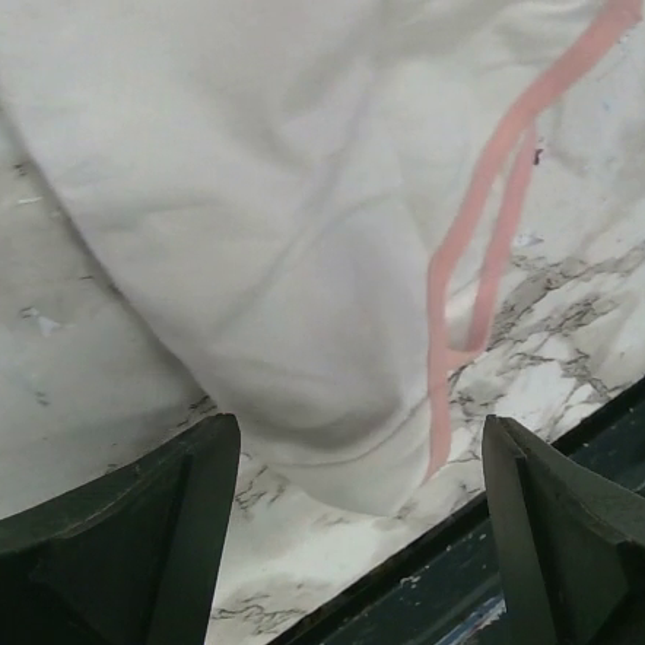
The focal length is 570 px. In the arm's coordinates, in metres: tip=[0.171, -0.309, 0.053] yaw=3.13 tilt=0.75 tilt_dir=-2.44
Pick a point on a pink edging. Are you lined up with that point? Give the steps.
Pink edging: pixel (483, 181)
Where the gripper would land if lowered straight down: (334, 409)
Offset right in the image ~ 0.073 m
Offset up in the image ~ 0.054 m
Image right, in the arm's axes = (cos(yaw), sin(yaw)) = (cos(3.13), sin(3.13)) = (-1.000, 0.012)
Image up, in the arm's axes = (-sin(yaw), cos(yaw)) = (-0.012, -1.000)
Move = offset right * image right + offset up * image up = 0.073 * (-1.000, 0.012) + 0.054 * (-0.012, -1.000) = (-0.074, -0.053) m
Goal = tip + move = (0.171, -0.309) + (-0.074, -0.053) = (0.097, -0.362) m
Length of the move = sqrt((-0.074)**2 + (-0.053)**2) = 0.091 m
Lined up (within 0.02 m)? 0.091 >= 0.02, so no
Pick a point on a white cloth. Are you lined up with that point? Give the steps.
White cloth: pixel (266, 164)
Where the gripper would land if lowered straight down: (334, 409)
Offset right in the image ~ -0.017 m
Offset up in the image ~ 0.066 m
Image right, in the arm's axes = (cos(yaw), sin(yaw)) = (cos(3.13), sin(3.13)) = (-1.000, 0.012)
Image up, in the arm's axes = (-sin(yaw), cos(yaw)) = (-0.012, -1.000)
Move = offset right * image right + offset up * image up = -0.017 * (-1.000, 0.012) + 0.066 * (-0.012, -1.000) = (0.016, -0.066) m
Goal = tip + move = (0.171, -0.309) + (0.016, -0.066) = (0.187, -0.375) m
Length of the move = sqrt(0.016**2 + (-0.066)**2) = 0.068 m
Lined up (within 0.02 m)? 0.068 >= 0.02, so no
